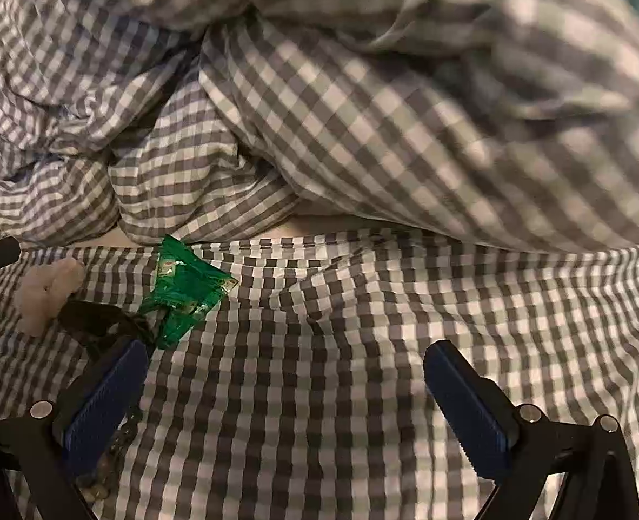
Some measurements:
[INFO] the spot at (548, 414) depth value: 6.7 inches
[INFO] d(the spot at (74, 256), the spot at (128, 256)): 3.3 inches
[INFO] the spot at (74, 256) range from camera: 11.6 inches
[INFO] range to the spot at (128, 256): 11.3 inches
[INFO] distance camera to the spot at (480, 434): 2.8 inches
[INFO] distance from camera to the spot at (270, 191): 10.5 inches
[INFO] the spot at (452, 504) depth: 5.7 inches
